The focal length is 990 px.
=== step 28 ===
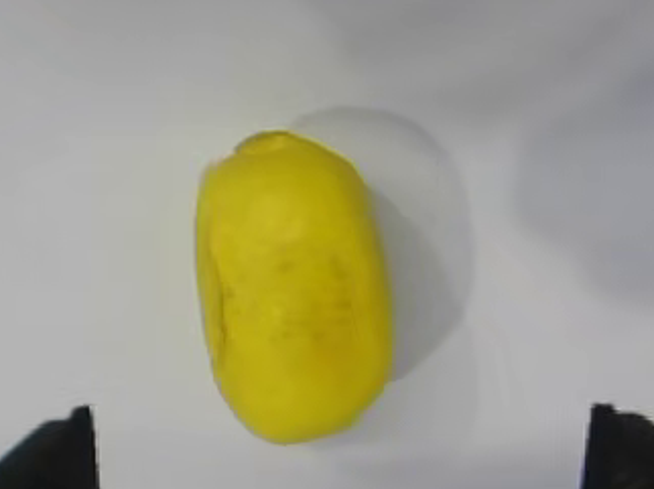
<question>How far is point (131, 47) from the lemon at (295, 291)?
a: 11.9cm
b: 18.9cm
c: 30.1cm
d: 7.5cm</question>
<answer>d</answer>
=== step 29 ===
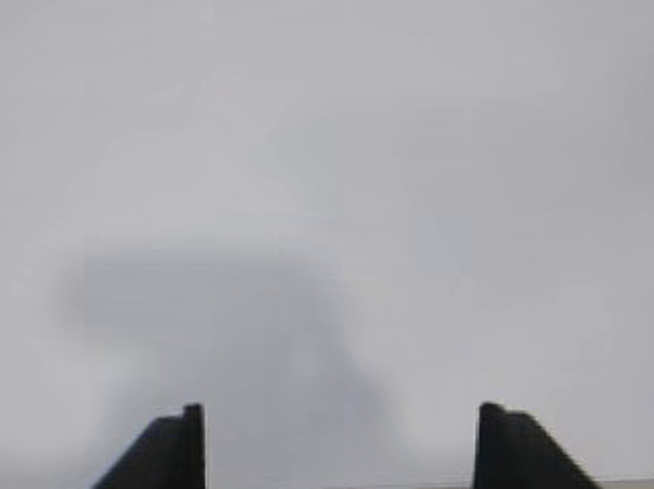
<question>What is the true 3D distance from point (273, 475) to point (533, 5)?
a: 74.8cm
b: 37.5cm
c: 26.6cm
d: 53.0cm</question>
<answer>c</answer>
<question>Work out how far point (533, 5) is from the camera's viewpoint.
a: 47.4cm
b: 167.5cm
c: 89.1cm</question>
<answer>a</answer>
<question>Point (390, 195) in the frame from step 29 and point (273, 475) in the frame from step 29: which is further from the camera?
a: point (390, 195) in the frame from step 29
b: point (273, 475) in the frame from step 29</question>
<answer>a</answer>
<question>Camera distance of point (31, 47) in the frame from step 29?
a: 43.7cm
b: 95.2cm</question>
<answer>a</answer>
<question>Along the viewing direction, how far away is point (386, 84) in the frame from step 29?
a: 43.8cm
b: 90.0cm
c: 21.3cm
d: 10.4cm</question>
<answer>a</answer>
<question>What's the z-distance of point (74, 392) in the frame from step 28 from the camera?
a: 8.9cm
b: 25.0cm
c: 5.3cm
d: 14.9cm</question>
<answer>b</answer>
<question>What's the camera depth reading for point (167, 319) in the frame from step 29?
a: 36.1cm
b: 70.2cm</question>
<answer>a</answer>
